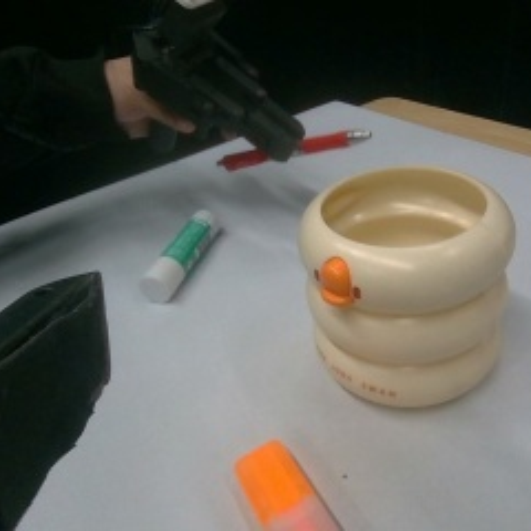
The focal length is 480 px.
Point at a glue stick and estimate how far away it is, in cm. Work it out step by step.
Location: (164, 277)
Endpoints: (166, 246), (194, 267)
Span in pixels = sqrt((194 - 166)^2 + (267 - 246)^2) = 35 px
Actual span ≈ 2.7 cm
Distance from the camera = focal length * actual span / span in pixels = 480 * 2.7 / 35 = 37.0 cm
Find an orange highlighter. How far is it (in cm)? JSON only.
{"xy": [284, 501], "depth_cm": 20.6}
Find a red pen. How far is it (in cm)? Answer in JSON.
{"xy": [332, 140], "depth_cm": 34.0}
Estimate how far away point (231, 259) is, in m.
0.393
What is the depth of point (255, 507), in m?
0.212
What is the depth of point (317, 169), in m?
0.506
